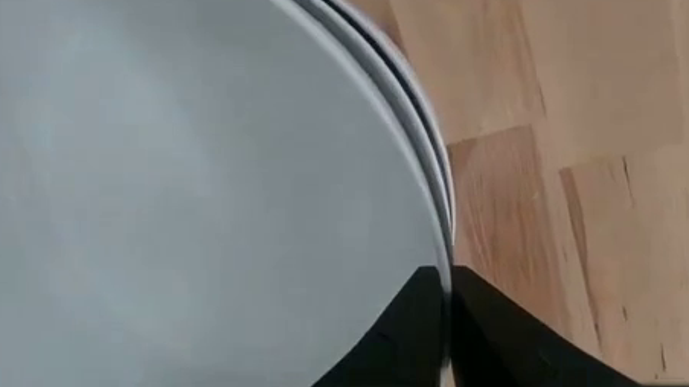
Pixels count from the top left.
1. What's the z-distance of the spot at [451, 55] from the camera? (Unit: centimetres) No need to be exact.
18 cm
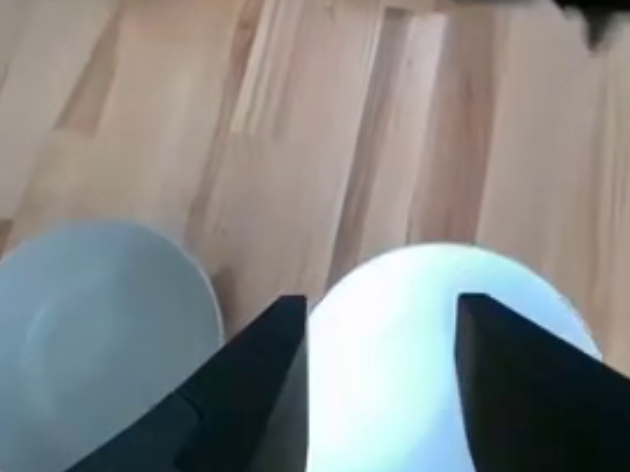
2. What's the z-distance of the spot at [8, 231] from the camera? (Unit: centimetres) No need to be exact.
51 cm
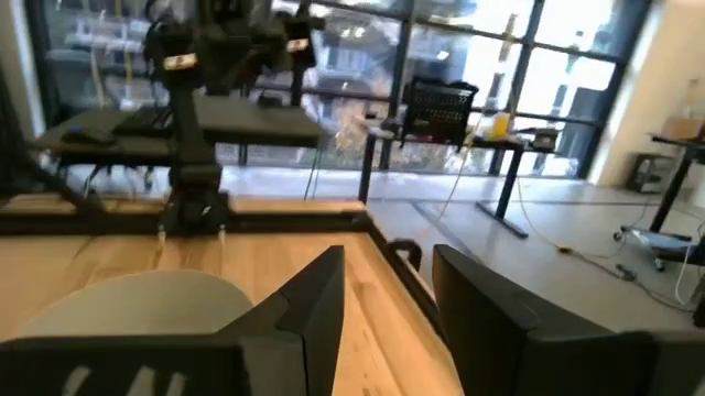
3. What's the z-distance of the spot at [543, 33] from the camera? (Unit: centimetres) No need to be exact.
397 cm
